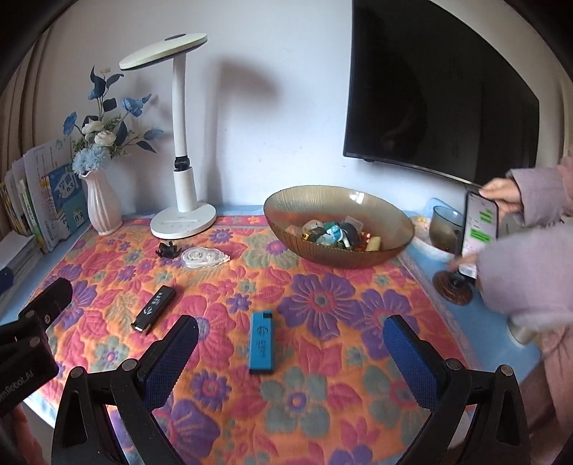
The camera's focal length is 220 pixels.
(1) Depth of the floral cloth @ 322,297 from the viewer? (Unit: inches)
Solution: Its depth is about 11.7 in.
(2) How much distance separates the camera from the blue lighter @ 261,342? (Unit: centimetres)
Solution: It's 22.0 cm away.
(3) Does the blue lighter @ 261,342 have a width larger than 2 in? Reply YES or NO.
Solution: NO
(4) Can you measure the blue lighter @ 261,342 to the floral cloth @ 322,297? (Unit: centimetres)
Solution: Around 11.3 cm, point to point.
